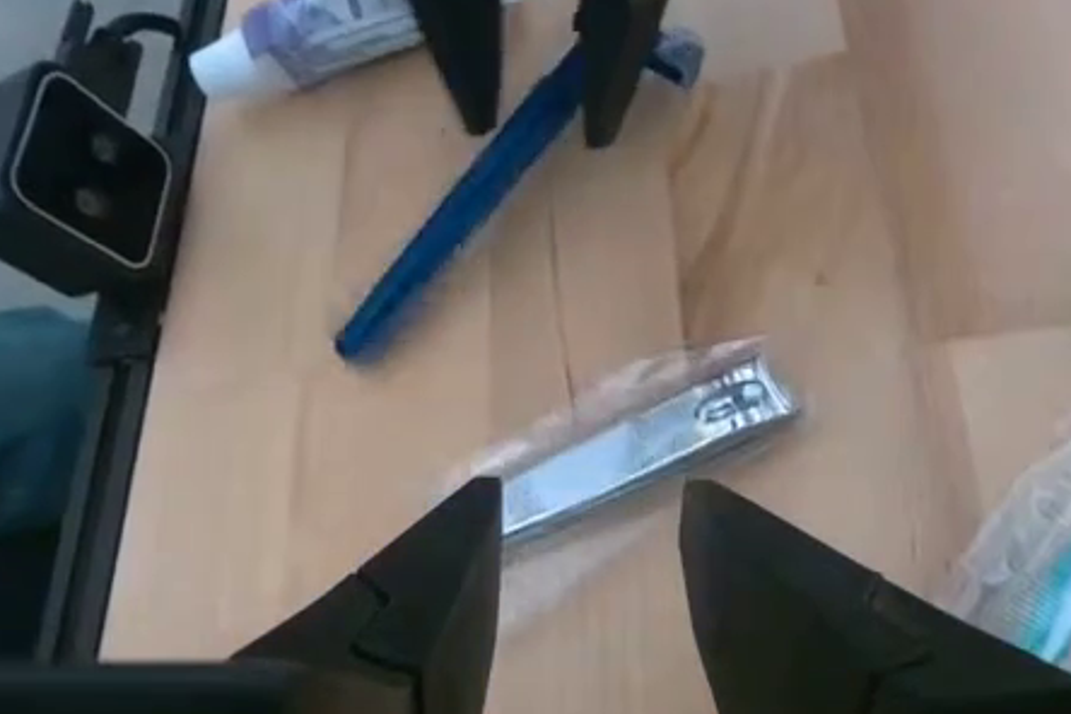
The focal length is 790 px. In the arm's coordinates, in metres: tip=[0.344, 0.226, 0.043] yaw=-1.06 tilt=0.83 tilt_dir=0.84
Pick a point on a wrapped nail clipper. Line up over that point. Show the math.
Wrapped nail clipper: pixel (640, 440)
Going straight down, the gripper lands at: (679, 574)
Error right in the picture ~ -0.005 m
Error up in the picture ~ 0.027 m
Picture right, in the arm's axes = (cos(yaw), sin(yaw)) = (cos(-1.06), sin(-1.06)) = (0.489, -0.872)
Picture up, in the arm's axes = (-sin(yaw), cos(yaw)) = (0.872, 0.489)
Move = error right * picture right + error up * picture up = -0.005 * (0.489, -0.872) + 0.027 * (0.872, 0.489) = (0.021, 0.018) m
Goal = tip + move = (0.344, 0.226) + (0.021, 0.018) = (0.365, 0.244) m
Length of the move = sqrt(0.021**2 + 0.018**2) = 0.028 m
Lined up before moving (within 0.02 m)? 0.028 >= 0.02, so no
